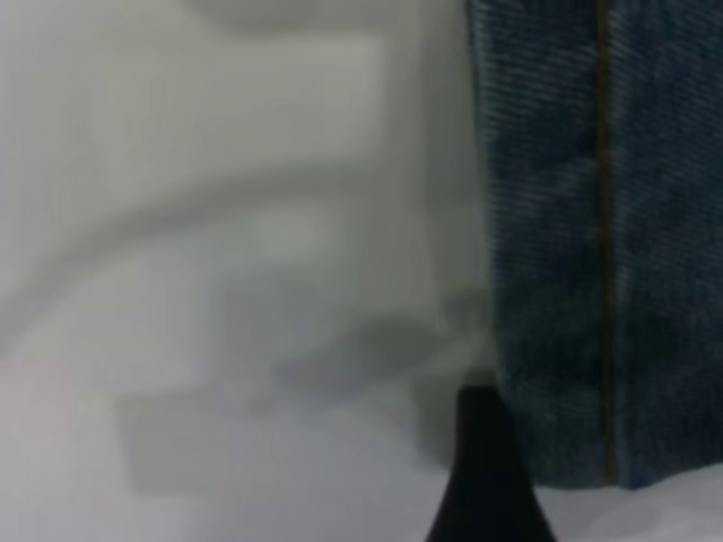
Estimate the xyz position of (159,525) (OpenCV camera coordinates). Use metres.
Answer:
(-0.041, 0.049, 0.138)

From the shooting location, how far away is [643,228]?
0.114 m

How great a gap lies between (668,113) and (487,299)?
42 mm

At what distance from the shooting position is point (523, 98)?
0.108 meters

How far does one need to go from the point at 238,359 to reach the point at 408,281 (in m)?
0.034

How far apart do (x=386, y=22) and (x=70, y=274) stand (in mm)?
68

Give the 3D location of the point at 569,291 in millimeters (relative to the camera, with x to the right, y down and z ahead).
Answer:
(34, 2, 117)

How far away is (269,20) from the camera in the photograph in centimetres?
10.8

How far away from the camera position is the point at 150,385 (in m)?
0.128

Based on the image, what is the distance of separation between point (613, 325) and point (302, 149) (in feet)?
0.199

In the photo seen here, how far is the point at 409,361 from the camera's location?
0.129 meters

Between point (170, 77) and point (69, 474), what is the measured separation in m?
0.078

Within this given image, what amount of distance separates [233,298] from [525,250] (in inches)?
2.03

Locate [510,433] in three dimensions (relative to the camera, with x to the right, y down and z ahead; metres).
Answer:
(0.022, 0.024, 0.108)

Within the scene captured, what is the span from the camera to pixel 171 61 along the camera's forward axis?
0.359 ft

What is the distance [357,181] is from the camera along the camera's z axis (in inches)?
4.61

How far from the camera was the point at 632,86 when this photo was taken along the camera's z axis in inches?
4.21

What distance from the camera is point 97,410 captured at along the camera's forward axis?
0.424 ft
